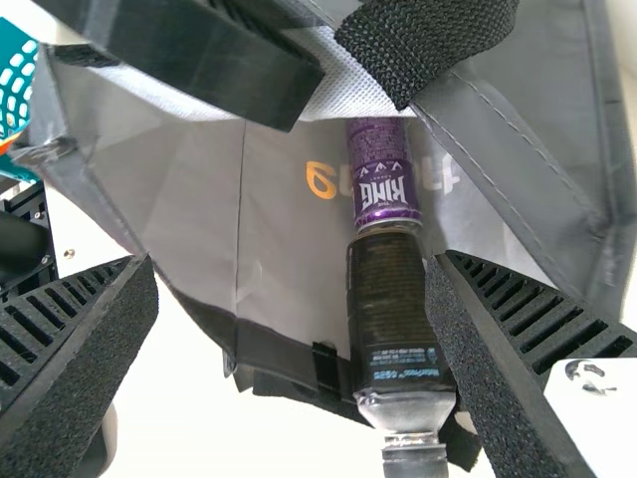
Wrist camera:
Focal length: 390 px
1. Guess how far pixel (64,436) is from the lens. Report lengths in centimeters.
approx. 6.9 centimeters
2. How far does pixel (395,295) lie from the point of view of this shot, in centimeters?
approx. 26.9 centimeters
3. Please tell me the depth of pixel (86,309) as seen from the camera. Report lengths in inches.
approx. 3.4 inches
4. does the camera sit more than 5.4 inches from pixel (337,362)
yep
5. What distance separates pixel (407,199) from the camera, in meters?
approx. 0.300 meters
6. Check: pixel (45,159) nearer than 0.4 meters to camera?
yep
